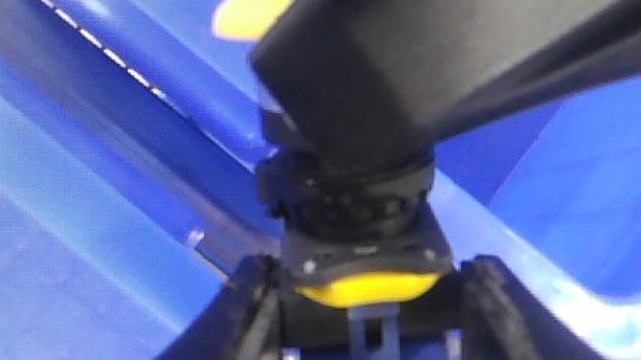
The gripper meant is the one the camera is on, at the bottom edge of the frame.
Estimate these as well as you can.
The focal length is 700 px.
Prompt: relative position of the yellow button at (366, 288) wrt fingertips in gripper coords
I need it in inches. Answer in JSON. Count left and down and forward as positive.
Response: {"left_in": 0.0, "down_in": -0.5, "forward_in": -0.1}

